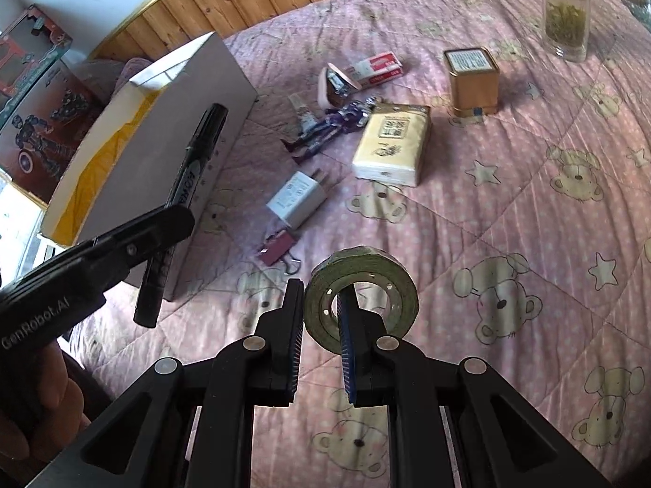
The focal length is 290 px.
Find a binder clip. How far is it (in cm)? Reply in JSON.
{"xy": [276, 248], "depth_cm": 23.6}
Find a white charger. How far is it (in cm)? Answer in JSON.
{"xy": [297, 200], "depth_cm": 23.5}
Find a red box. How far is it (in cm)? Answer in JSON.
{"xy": [377, 68], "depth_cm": 29.7}
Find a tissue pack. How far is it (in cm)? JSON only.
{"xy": [391, 147], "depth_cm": 22.0}
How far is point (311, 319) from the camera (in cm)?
11.3
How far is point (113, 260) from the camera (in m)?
0.10
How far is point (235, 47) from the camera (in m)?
0.56
